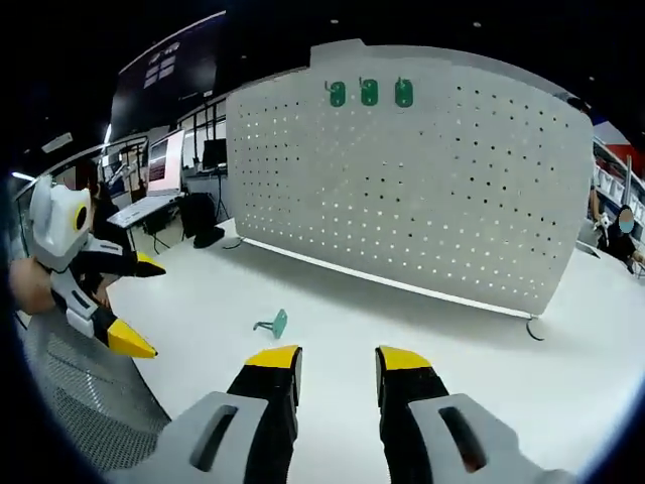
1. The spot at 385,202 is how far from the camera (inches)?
Roughly 12.3 in.
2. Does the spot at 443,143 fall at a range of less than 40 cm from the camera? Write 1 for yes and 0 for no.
1
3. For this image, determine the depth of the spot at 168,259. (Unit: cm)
It's 42.3 cm away.
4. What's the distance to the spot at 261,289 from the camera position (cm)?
34.9 cm or so.
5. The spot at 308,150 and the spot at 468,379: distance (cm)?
Roughly 41.2 cm.
